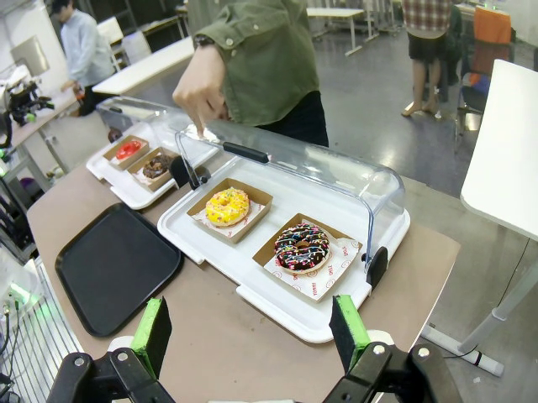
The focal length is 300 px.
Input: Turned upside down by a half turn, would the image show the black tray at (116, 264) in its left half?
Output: no
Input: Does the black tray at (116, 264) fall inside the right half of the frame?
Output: no
